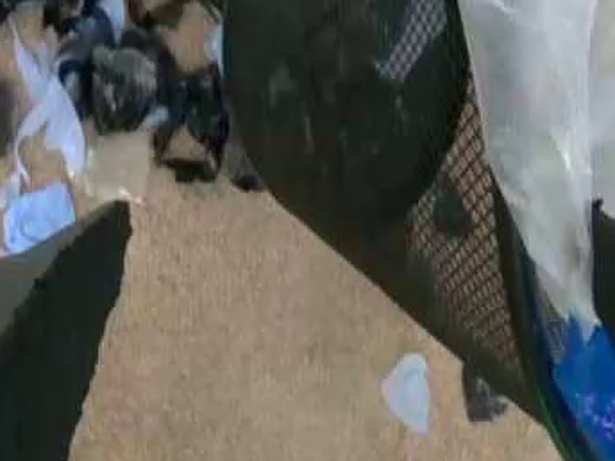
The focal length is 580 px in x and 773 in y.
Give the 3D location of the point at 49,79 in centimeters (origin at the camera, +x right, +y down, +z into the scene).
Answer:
(-21.4, -9.4, 47.5)

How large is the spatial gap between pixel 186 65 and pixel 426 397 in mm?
344

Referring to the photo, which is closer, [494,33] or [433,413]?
[494,33]

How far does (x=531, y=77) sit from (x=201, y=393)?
0.41 m

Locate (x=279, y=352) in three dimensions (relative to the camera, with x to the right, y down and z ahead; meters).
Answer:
(-0.025, 0.084, 0.533)

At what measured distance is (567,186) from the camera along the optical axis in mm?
123

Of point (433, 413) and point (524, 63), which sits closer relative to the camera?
point (524, 63)

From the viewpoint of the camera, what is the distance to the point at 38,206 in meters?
0.46

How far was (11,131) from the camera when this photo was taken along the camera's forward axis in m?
0.46

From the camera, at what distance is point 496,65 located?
0.13 m

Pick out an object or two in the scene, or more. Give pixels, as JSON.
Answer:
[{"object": "round black mesh trash bin", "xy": [356, 99]}]

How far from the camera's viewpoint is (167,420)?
1.558ft

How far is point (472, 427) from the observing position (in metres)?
0.61

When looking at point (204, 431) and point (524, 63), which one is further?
point (204, 431)

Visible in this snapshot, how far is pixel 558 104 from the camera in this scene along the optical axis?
12.2 centimetres

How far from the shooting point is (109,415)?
0.46 meters

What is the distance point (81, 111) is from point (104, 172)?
0.04m

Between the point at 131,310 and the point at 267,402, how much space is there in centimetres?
13.4
